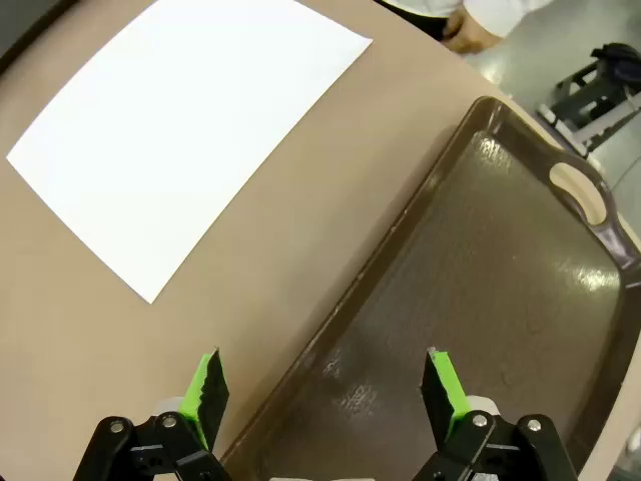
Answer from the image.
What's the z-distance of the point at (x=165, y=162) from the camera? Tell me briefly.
The depth is 26.4 centimetres.
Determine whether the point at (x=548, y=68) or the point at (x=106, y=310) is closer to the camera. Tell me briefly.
the point at (x=106, y=310)
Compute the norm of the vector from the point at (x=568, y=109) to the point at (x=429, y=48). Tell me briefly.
I'd say 123.5 centimetres.
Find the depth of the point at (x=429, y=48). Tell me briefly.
I'd estimate 27.8 centimetres.
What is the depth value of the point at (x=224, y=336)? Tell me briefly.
Estimated at 24.1 centimetres.
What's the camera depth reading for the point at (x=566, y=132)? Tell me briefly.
That's 111.8 centimetres.
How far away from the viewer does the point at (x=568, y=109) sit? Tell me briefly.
Close to 107.3 centimetres.
